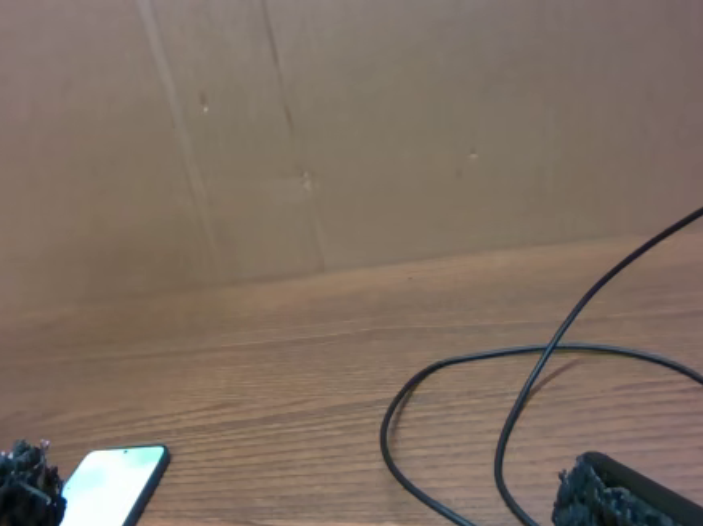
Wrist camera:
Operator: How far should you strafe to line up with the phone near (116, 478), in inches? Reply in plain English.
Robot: The lateral offset of the phone near (116, 478) from the gripper fingertips is 6.0 inches to the left.
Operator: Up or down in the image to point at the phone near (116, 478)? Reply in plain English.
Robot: In the camera picture, the vertical way to aim at the phone near (116, 478) is down.
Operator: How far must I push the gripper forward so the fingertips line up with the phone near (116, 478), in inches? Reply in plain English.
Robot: Looking down the gripper's axis, the fingertips are behind the phone near (116, 478) by 8.5 inches.
